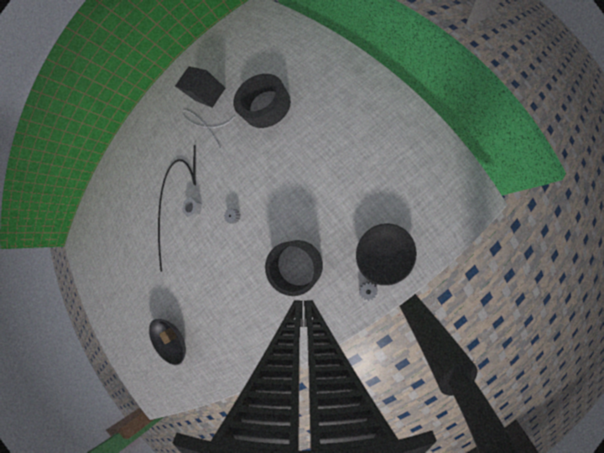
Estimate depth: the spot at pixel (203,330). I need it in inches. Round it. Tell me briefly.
Relative to the camera, the spot at pixel (203,330) sits at a depth of 18 in.
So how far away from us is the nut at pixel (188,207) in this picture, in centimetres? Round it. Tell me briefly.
Along the camera's viewing axis, the nut at pixel (188,207) is 47 cm out.
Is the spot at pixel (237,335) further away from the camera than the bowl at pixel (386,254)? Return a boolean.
True
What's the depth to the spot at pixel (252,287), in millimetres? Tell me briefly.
The distance from the camera to the spot at pixel (252,287) is 436 mm.
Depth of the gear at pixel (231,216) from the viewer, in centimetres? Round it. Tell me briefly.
Measured from the camera, the gear at pixel (231,216) is 43 cm away.
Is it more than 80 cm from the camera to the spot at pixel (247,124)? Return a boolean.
False
